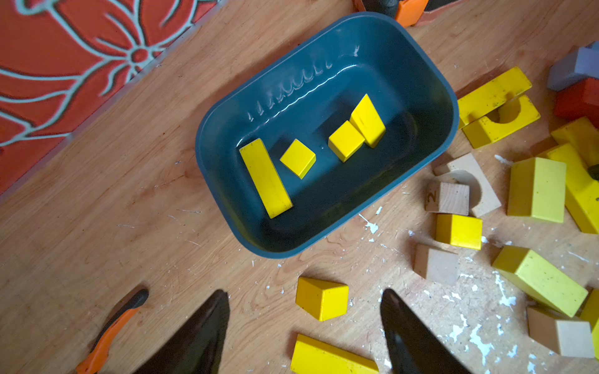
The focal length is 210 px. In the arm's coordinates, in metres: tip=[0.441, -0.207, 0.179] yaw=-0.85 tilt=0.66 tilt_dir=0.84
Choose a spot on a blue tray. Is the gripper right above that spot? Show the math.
Blue tray: at (362, 56)
Going straight down, the gripper lands at: (314, 252)
Gap right in the picture: about 0.066 m
Gap up in the picture: about 0.225 m
Picture right, in the arm's axes = (cos(yaw), sin(yaw)) = (cos(-0.85), sin(-0.85)) = (0.660, -0.751)
Picture up, in the arm's axes = (-sin(yaw), cos(yaw)) = (0.751, 0.660)
Move = gap right * picture right + gap up * picture up = 0.066 * (0.660, -0.751) + 0.225 * (0.751, 0.660) = (0.213, 0.099) m
New position = tip + move = (0.441, -0.207) + (0.213, 0.099) = (0.654, -0.108) m
Length of the move = sqrt(0.213^2 + 0.099^2) = 0.235 m
Lined up (within 0.02 m)? 0.235 >= 0.02, so no
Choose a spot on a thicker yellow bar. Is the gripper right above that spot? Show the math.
Thicker yellow bar: at (521, 264)
Going straight down, the gripper lands at: (314, 252)
Gap right in the picture: about 0.202 m
Gap up in the picture: about -0.006 m
Picture right, in the arm's axes = (cos(yaw), sin(yaw)) = (cos(-0.85), sin(-0.85)) = (0.660, -0.751)
Picture up, in the arm's axes = (-sin(yaw), cos(yaw)) = (0.751, 0.660)
Move = gap right * picture right + gap up * picture up = 0.202 * (0.660, -0.751) + (-0.006) * (0.751, 0.660) = (0.129, -0.156) m
New position = tip + move = (0.441, -0.207) + (0.129, -0.156) = (0.570, -0.363) m
Length of the move = sqrt(0.129^2 + (-0.156)^2) = 0.202 m
Lined up (within 0.02 m)? 0.202 >= 0.02, so no
